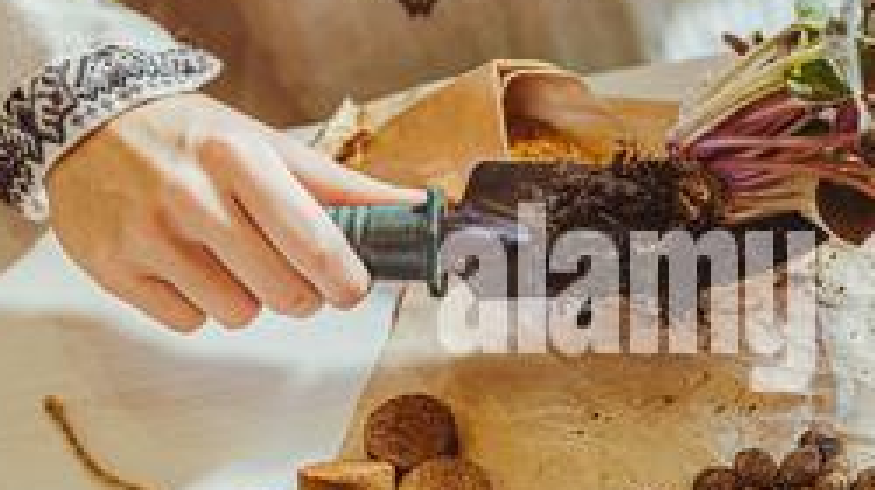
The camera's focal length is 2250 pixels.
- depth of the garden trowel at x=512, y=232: 93 centimetres
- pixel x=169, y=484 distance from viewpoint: 92 centimetres
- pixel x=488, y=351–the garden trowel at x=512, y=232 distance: 7 centimetres
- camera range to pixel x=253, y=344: 98 centimetres
